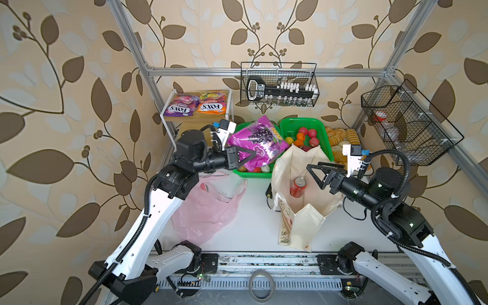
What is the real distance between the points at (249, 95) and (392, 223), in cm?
70.4
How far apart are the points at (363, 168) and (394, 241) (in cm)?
17.8
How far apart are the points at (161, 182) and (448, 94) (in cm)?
95.5
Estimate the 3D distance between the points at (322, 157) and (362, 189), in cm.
28.8
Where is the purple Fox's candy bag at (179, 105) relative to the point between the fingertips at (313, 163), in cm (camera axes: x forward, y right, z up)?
25.8, -51.9, 24.5
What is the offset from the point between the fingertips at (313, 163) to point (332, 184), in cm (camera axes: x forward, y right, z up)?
-4.1, 4.1, -5.7
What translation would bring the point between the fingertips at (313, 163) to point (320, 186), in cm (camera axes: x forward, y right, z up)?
-7.7, -0.7, -5.8
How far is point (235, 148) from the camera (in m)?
0.516
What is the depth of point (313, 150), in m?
0.766
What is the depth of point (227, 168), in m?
0.518
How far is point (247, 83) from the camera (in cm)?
82.9
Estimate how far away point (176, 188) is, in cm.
42.9
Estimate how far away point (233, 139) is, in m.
0.555
